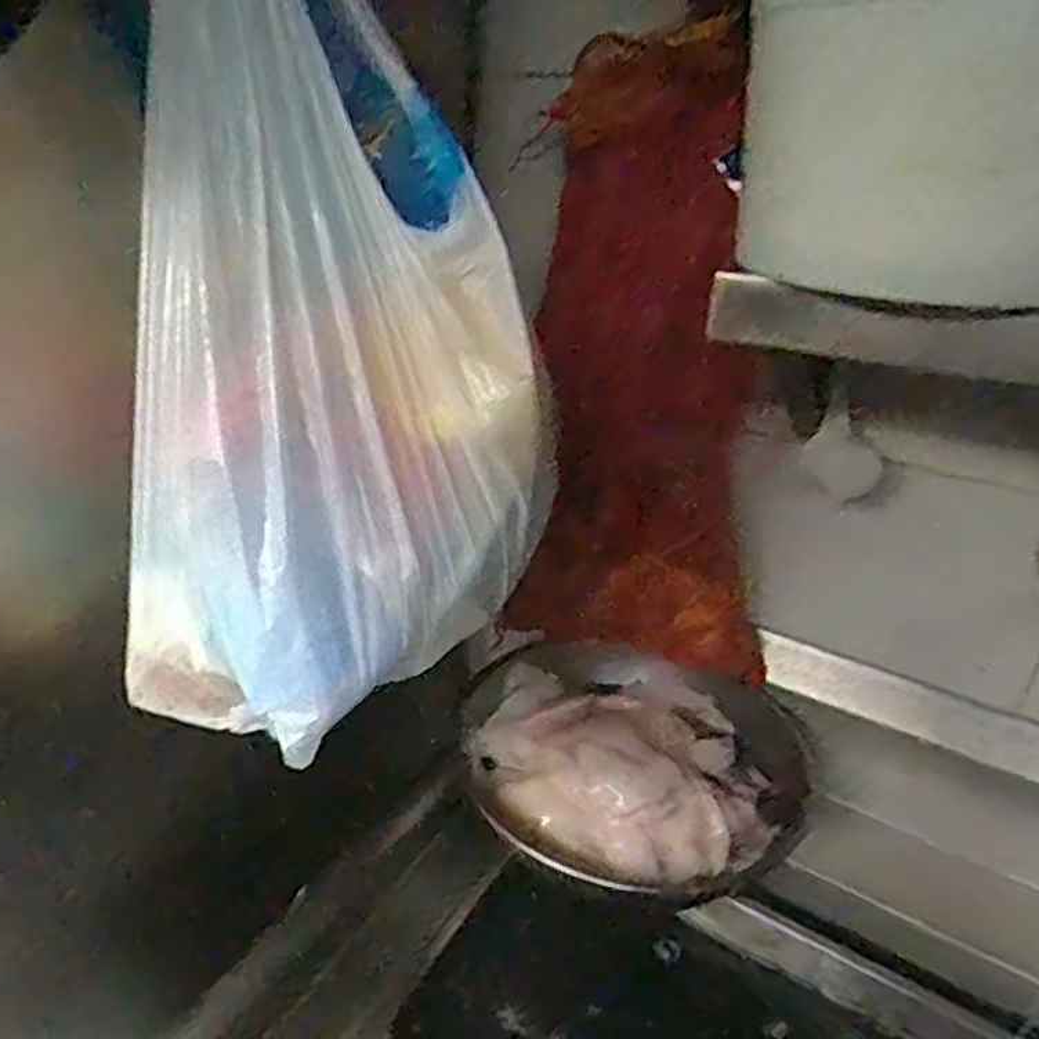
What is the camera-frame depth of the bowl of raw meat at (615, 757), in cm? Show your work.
Edge pixels: (461, 718), (807, 826)
Actual size across the view ~ 34.3 cm
Size in the image = sqrt((807 - 461)**2 + (826 - 718)**2) = 362 px
Focal length ~ 840 px
Depth = focal length * actual size / size in the image = 840 * 34.3 / 362 = 79.6 cm
